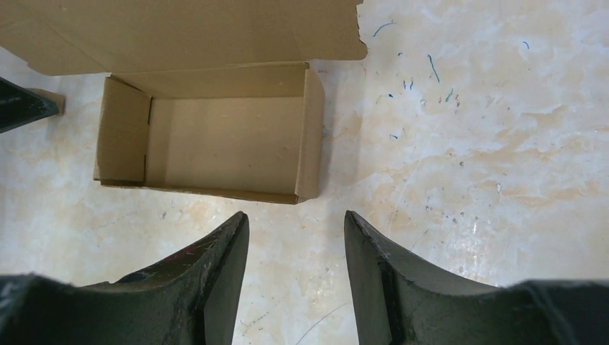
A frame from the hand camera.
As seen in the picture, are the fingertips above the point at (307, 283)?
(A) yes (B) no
A
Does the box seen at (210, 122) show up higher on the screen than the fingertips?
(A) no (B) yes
B
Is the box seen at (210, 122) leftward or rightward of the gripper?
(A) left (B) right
A
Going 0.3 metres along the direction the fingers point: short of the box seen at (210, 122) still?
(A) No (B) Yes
A
